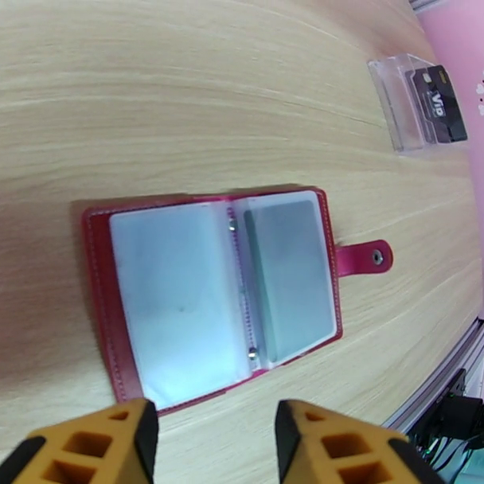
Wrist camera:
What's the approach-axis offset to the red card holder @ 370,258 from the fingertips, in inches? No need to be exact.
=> 5 in
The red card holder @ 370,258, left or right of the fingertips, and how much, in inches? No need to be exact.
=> 4 in to the right
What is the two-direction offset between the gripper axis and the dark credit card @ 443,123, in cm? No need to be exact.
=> 25 cm to the right, then 8 cm up
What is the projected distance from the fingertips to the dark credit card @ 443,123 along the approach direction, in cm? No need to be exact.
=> 25 cm
